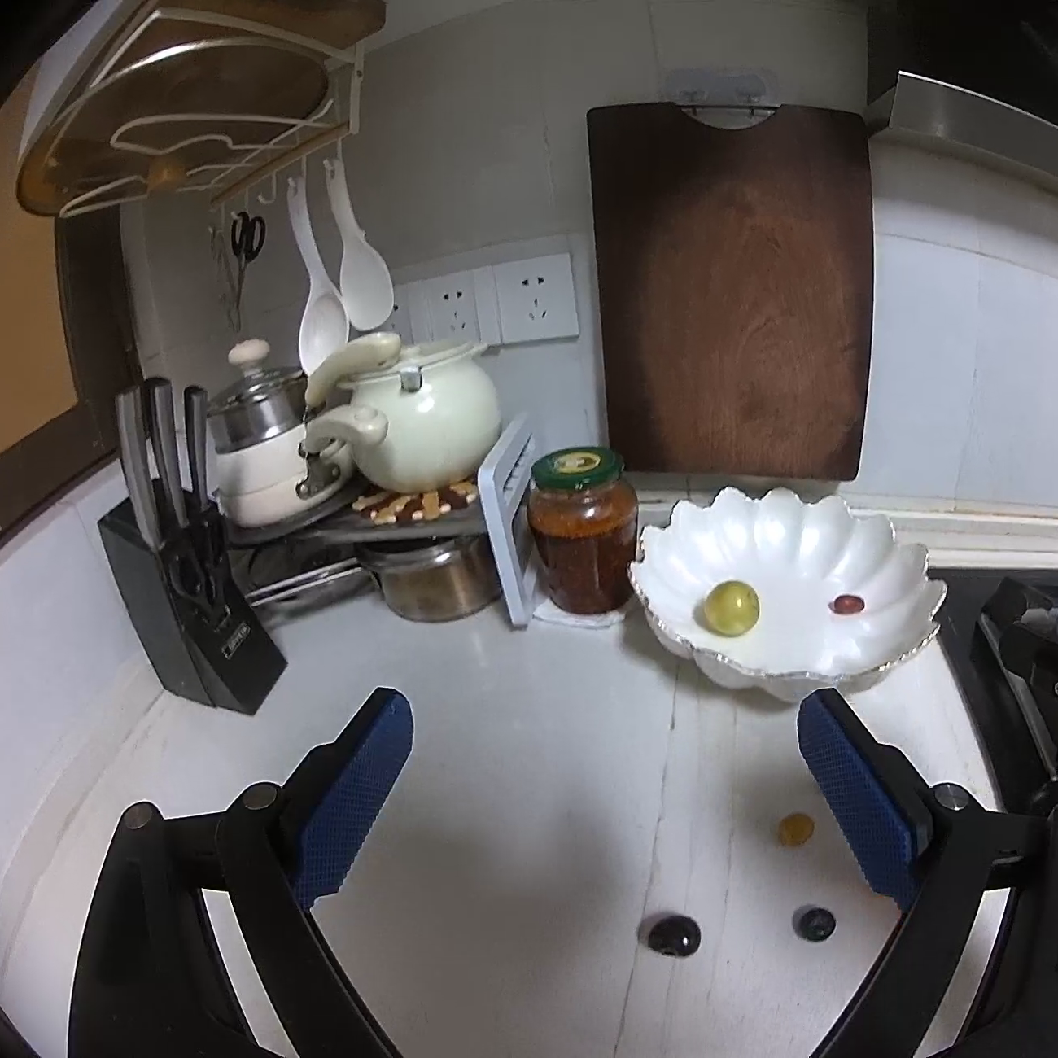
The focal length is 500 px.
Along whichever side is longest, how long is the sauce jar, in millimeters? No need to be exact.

157

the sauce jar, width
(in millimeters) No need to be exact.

93

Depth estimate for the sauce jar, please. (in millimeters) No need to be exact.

423

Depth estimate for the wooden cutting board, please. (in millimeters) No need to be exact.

383

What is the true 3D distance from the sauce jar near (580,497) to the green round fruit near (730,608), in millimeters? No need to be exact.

157

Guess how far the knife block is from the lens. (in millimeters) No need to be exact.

362

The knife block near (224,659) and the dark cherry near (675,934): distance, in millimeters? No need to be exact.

436

